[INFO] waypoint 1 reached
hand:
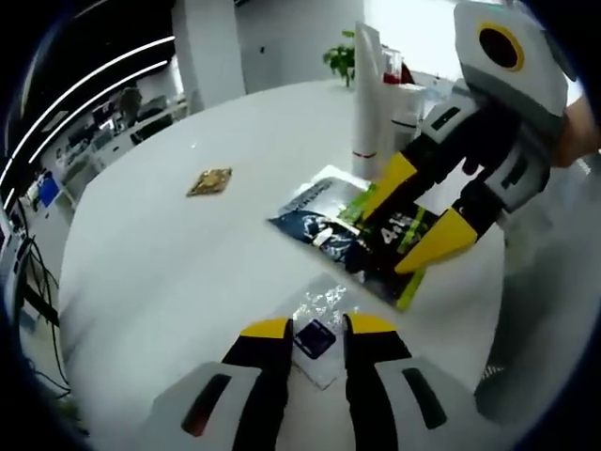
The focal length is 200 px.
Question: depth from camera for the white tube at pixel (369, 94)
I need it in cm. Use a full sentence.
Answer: The image puts the white tube at pixel (369, 94) at a depth of 16.4 centimeters.

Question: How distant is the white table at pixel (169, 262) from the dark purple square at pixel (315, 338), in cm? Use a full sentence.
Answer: The white table at pixel (169, 262) lies at a distance from the dark purple square at pixel (315, 338) of about 16.2 centimeters.

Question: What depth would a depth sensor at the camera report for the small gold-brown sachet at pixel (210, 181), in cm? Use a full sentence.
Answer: From the lens, the small gold-brown sachet at pixel (210, 181) is about 27.0 centimeters away.

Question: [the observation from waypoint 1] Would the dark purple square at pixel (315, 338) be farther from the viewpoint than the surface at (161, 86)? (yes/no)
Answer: No

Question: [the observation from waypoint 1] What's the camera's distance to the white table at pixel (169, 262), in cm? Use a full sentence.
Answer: The white table at pixel (169, 262) appears at a camera distance of 17.1 centimeters.

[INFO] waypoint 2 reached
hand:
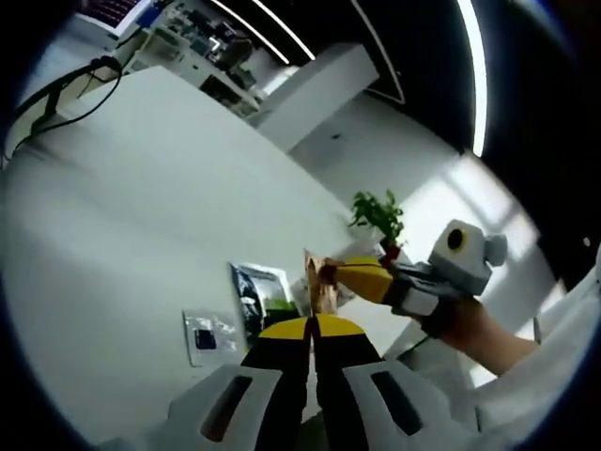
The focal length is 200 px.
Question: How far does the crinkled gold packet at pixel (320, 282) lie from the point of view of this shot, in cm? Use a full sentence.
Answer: The camera's distance to the crinkled gold packet at pixel (320, 282) comes out to 14.4 centimeters.

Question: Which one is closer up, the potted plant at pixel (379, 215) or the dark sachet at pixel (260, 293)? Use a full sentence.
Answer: The nearer to the camera, of the potted plant at pixel (379, 215) and the dark sachet at pixel (260, 293), is the dark sachet.

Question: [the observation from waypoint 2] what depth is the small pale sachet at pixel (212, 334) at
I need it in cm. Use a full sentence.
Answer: The image puts the small pale sachet at pixel (212, 334) at a depth of 17.9 centimeters.

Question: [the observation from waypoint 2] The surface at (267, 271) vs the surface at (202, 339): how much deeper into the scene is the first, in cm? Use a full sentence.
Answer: Seen from the camera, the surface at (267, 271) lies further off than the surface at (202, 339) by about 17.1 centimeters.

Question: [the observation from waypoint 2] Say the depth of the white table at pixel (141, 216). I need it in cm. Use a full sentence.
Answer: From where the picture was taken, the white table at pixel (141, 216) is about 19.0 centimeters away.

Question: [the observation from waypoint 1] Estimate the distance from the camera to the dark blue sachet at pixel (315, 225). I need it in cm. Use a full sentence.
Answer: The dark blue sachet at pixel (315, 225) lies at roughly 18.7 centimeters from the camera.

